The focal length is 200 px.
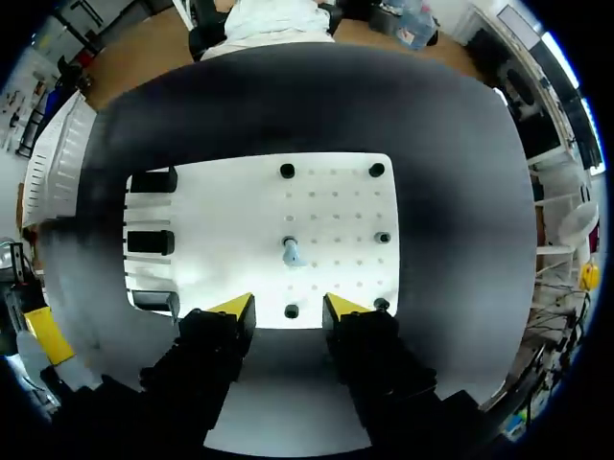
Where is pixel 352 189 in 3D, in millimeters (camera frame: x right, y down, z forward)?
(50, -30, 175)

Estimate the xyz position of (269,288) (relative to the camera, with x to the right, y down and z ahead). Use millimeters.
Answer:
(-23, 57, 170)

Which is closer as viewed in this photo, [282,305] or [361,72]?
[282,305]

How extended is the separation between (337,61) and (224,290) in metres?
0.296

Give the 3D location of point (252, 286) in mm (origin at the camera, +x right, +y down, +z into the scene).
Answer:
(-38, 55, 171)

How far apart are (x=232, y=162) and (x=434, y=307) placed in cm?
25.7

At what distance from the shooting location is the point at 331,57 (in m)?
0.196

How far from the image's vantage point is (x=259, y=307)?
0.554 feet

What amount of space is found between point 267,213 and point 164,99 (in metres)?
0.231

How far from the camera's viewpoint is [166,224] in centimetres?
17.7

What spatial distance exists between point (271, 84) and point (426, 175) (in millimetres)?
201

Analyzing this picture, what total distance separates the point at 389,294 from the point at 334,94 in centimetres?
21.6

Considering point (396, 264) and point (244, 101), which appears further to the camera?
point (244, 101)

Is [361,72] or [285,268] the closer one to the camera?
[285,268]

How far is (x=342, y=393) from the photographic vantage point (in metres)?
0.164

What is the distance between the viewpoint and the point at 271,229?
174 mm

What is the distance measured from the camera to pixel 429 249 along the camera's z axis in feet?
0.571

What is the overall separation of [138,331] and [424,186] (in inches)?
15.02

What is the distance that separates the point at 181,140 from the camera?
19.2 cm

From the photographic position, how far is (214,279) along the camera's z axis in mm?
172

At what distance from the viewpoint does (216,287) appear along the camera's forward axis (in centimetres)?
17.1
